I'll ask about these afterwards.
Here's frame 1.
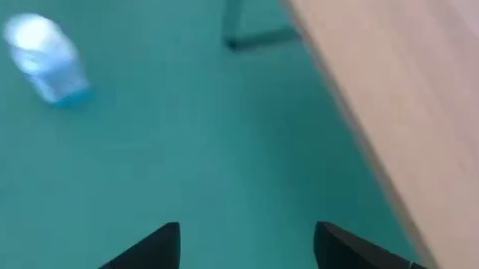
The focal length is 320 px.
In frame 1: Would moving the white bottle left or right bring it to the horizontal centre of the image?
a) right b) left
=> a) right
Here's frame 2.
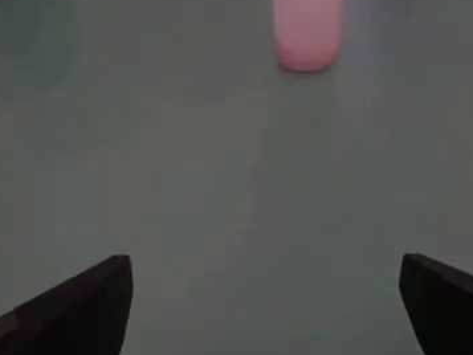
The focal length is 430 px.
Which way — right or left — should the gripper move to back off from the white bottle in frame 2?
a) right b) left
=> b) left
